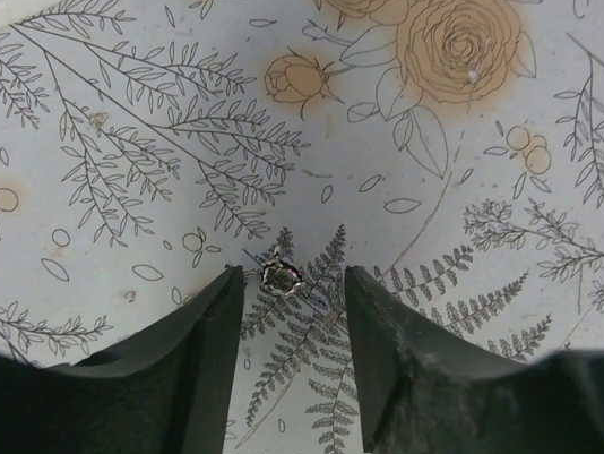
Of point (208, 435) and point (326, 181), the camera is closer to point (208, 435).
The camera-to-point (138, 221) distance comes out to 5.9 inches.
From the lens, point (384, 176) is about 6.0 inches away.
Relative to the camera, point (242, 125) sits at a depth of 5.8 inches.
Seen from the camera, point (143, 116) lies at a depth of 5.8 inches.
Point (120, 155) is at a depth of 5.8 inches.
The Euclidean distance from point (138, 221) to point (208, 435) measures 3.2 inches.
